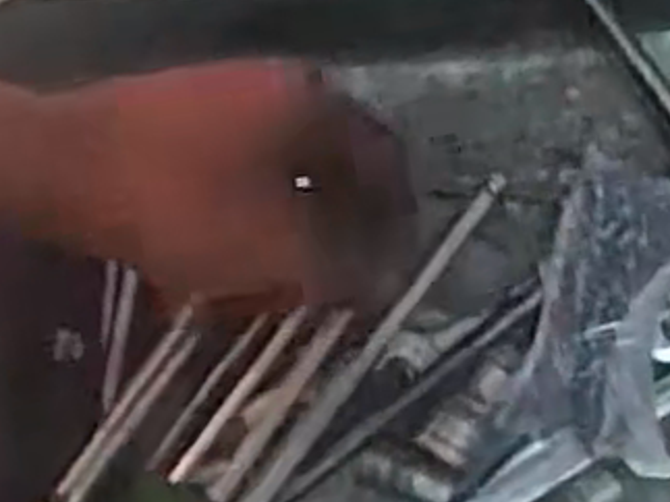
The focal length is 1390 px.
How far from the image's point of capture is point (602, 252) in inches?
19.70

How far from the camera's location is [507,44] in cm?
56.6

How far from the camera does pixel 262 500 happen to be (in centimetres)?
52.0

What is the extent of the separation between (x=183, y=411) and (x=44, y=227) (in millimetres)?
139

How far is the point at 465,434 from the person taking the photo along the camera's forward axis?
0.52m

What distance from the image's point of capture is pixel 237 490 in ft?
1.71

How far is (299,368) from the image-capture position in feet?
1.75

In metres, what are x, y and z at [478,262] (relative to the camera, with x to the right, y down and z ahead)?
(0.058, 0.005, 0.561)

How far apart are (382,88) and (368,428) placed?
140 millimetres

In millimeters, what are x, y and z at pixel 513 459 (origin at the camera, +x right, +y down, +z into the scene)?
(68, 80, 527)

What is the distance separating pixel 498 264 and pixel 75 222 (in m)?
0.20

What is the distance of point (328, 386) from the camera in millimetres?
531

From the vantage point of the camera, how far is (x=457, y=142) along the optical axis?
56.5 centimetres

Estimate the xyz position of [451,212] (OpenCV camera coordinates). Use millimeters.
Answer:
(47, -16, 561)

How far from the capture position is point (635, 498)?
1.732 feet
